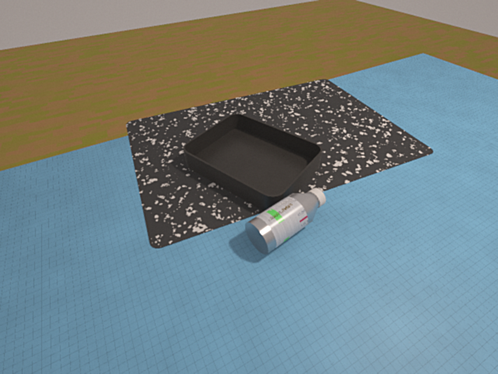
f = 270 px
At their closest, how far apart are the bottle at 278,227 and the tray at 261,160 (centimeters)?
0.4 cm

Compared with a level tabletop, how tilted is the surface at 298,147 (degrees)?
89 degrees

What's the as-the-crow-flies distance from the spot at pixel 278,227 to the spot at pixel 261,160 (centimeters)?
20.0 cm

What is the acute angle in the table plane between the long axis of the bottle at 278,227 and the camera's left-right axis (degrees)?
38 degrees

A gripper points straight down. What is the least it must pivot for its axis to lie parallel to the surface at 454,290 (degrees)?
90 degrees

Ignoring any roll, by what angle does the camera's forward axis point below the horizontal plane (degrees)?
45 degrees

